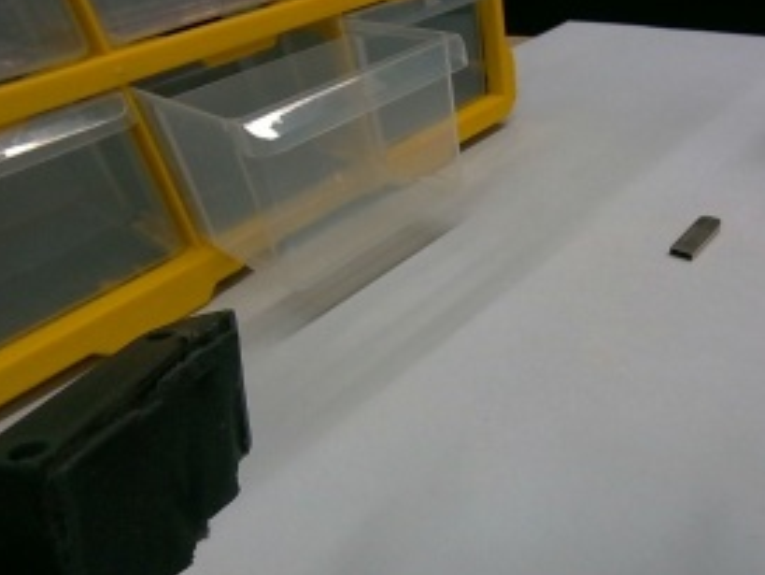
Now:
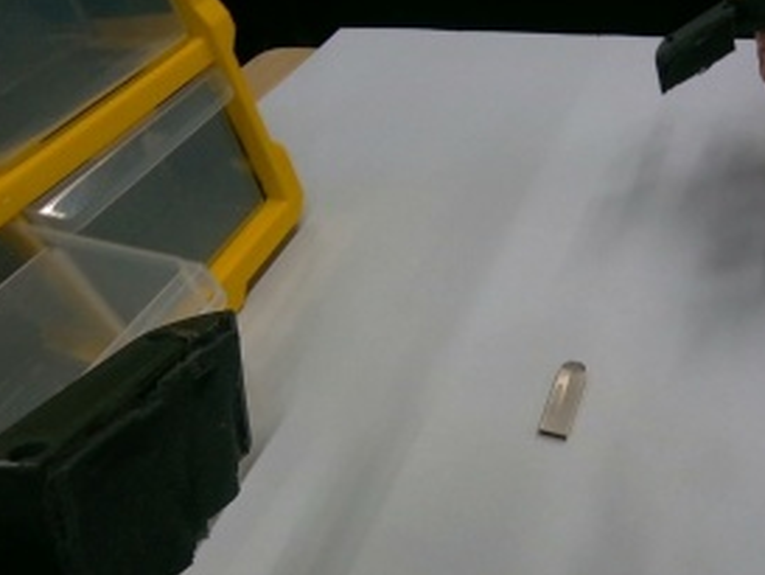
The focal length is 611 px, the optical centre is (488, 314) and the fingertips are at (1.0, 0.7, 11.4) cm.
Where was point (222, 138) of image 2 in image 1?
[469, 33]
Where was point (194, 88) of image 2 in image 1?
out of view
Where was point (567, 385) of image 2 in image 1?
[702, 228]
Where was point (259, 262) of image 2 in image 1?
[473, 132]
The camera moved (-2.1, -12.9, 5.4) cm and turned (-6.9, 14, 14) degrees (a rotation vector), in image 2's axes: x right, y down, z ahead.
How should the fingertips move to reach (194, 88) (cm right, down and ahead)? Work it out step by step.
In image 1: out of view, so can't triangulate
Estimated depth ~ 28.1 cm
Right of the camera = (x - centre x) * depth / focal length = (194 - 488) * 28.1 / 611 = -13.5 cm
Down from the camera = (y - centre y) * depth / focal length = (88 - 314) * 28.1 / 611 = -10.4 cm
From the fingertips = (right, down, depth) - fingertips = (-13.5, -10.4, 28.1) - (1.0, 0.7, 11.4) = (-14.5, -11.1, 16.7) cm
Is that point where the fingertips would close? no
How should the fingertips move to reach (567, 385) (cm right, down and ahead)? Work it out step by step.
In image 1: (702, 228)
Lens distortion: small
Without the rotation = (702, 228) rotated by (6.9, -14, -14) degrees = (515, 127)
Parallax in y = 127 - 385 = -258 px
Pixels from centre = 127 - 314 = -187 px
Depth = (focal length * move down - pixels from centre * move ahead) / parallax = (611 * (-12.9) - (-187) * 5.4) / (-258) = (-7881.9 - (-1009.8)) / (-258) = -6872.1 / (-258) = 26.6 cm
Right of the camera = (x - centre x) * depth / focal length = (567 - 488) * 26.6 / 611 = 3.4 cm
Down from the camera = (y - centre y) * depth / focal length = (385 - 314) * 26.6 / 611 = 3.1 cm
From the fingertips = (right, down, depth) - fingertips = (3.4, 3.1, 26.6) - (1.0, 0.7, 11.4) = (2.4, 2.4, 15.2) cm
Is that point where the fingertips would close? no
